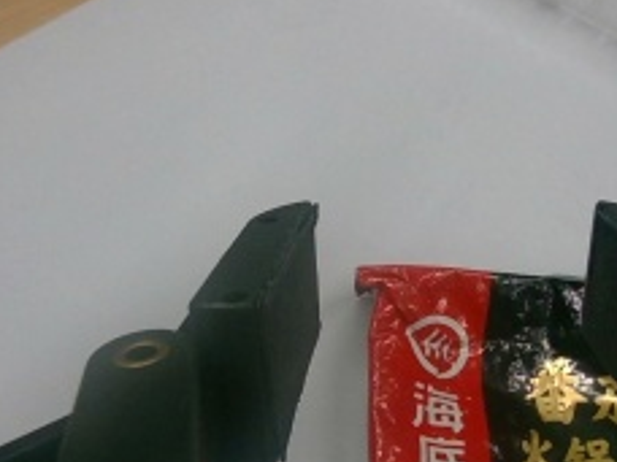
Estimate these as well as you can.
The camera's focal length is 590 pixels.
camera to the white sheet at (109,171) distance pls
Use centimeters. Leave out the unit.
28.6
Which has the lower depth value, the spot at (258,139) or the spot at (493,282)?
spot at (493,282)
Is the spot at (123,141) nearer than 60cm to the camera or not? True or false?
true
Which is more close to camera, the spot at (539,190) or the spot at (215,376)?
spot at (215,376)
Tell me how far into the scene the spot at (404,203) sits, measured from the camera. Use centimeters. Leave out the unit.
27.5
